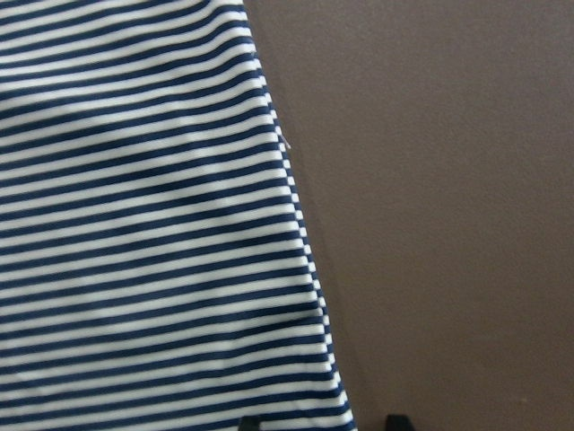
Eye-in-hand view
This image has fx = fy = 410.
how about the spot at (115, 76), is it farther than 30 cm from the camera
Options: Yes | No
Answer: No
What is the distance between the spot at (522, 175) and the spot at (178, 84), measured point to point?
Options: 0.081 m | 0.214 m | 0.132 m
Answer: 0.132 m
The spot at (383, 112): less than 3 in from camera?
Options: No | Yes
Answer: No
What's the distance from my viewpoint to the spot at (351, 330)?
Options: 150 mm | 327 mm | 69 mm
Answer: 150 mm
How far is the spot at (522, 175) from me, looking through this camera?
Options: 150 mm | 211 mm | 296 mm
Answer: 150 mm
